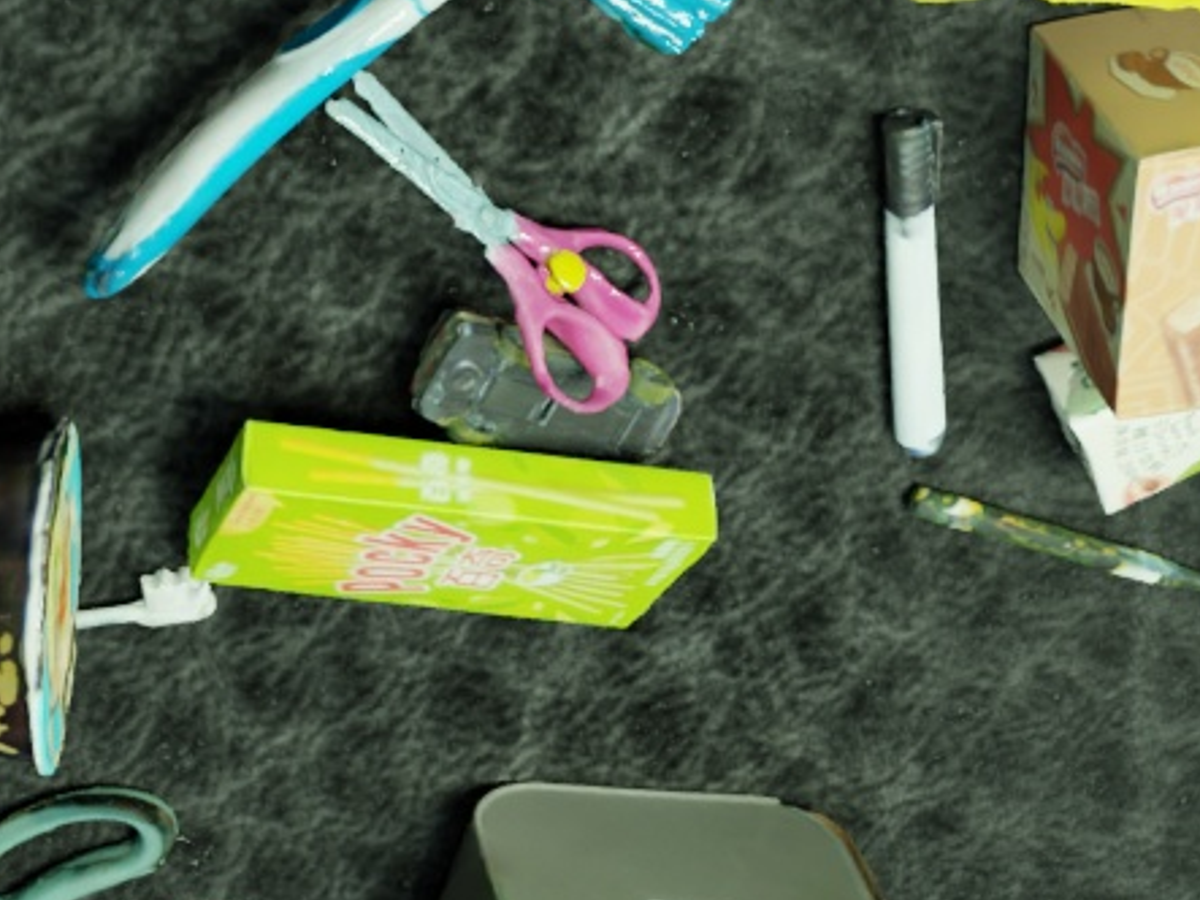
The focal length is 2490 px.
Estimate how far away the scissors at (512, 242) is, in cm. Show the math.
Edges: (365, 69), (623, 400)
True size across the view ≈ 12.8 cm
Size in the image = √((623 - 365)² + (400 - 69)²) = 420 px
Depth = focal length × true size / size in the image = 2490 × 12.8 / 420 = 75.9 cm
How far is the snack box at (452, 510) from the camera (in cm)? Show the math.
Edges: (199, 500), (704, 553)
True size across the view ≈ 16.6 cm
Size in the image = √((704 - 199)² + (553 - 500)²) = 508 px
Depth = focal length × true size / size in the image = 2490 × 16.6 / 508 = 81.4 cm
